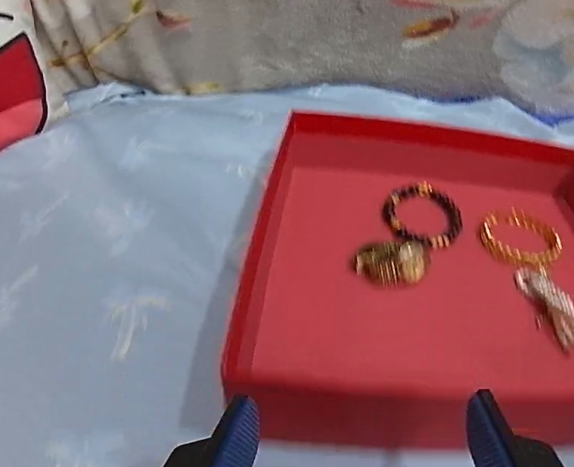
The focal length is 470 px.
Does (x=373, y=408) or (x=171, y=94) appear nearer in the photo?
(x=373, y=408)

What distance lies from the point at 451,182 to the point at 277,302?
0.615 ft

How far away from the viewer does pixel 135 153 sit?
35.9cm

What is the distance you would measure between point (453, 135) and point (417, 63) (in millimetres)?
144

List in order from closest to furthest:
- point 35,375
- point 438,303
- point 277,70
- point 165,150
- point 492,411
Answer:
point 492,411 → point 35,375 → point 438,303 → point 165,150 → point 277,70

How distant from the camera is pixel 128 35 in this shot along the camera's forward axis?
0.45 m

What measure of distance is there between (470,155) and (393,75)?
0.512 feet

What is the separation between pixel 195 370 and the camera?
0.21 m

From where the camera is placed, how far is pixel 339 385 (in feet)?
0.49

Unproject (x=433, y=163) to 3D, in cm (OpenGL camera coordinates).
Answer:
(11.3, 5.6, -34.7)

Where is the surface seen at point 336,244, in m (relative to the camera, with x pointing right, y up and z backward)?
(0.030, -0.007, -0.287)

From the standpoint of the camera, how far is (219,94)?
48.5cm

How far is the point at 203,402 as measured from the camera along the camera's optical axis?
19.5cm

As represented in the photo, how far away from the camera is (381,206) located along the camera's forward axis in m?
0.32

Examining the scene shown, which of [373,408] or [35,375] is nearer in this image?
[373,408]

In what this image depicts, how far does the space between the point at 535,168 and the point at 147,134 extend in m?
0.32

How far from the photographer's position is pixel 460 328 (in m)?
0.23
